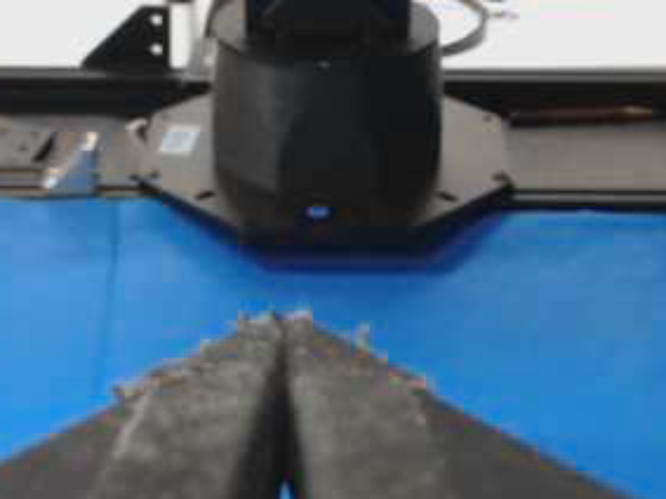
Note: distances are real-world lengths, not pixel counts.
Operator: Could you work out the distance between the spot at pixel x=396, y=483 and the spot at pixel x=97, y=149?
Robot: 77.0 cm
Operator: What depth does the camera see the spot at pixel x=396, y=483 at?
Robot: 10.2 cm
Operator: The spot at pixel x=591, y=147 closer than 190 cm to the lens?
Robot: yep
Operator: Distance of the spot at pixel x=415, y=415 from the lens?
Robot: 11.8 cm
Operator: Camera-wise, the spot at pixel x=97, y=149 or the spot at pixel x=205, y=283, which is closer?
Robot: the spot at pixel x=205, y=283
